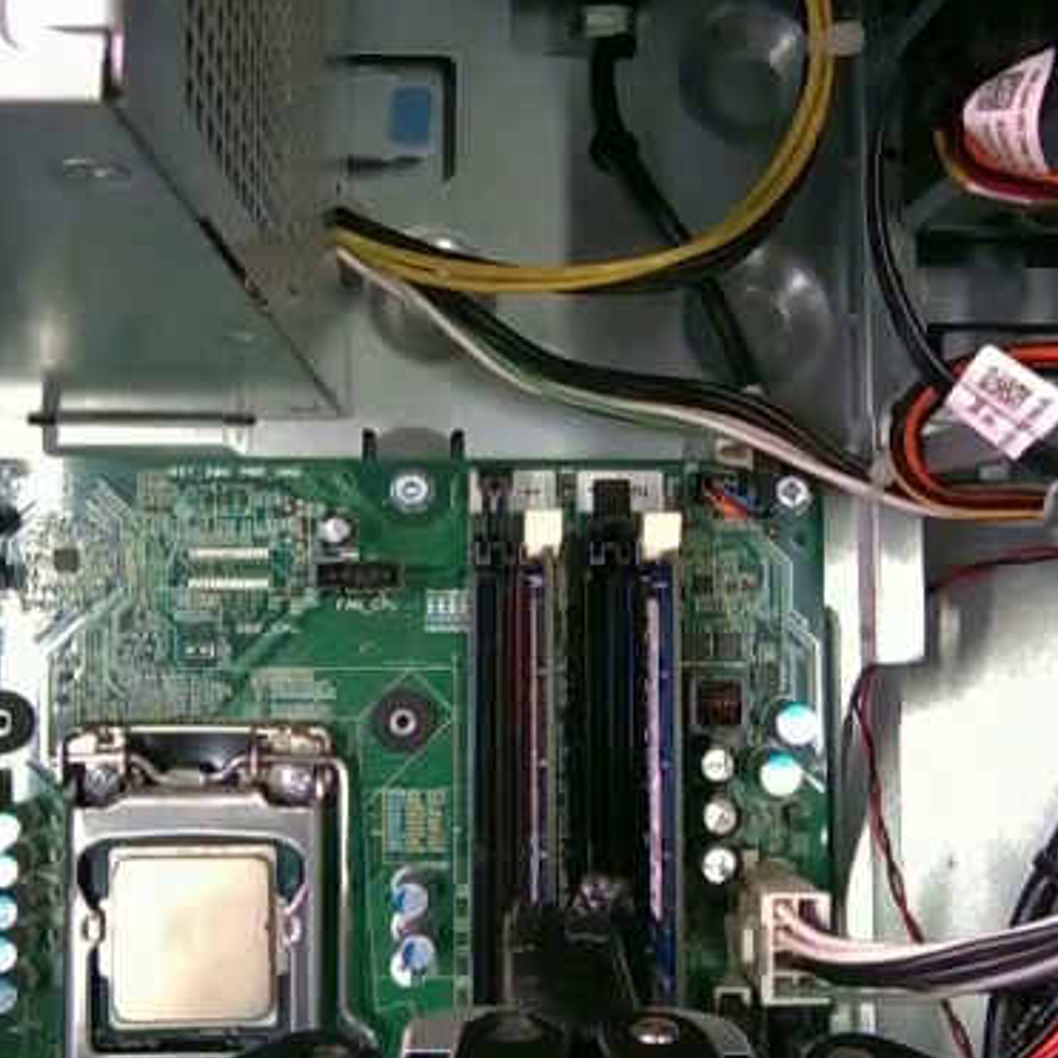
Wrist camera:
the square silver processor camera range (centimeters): 20
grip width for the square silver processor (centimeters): 3
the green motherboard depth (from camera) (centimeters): 21
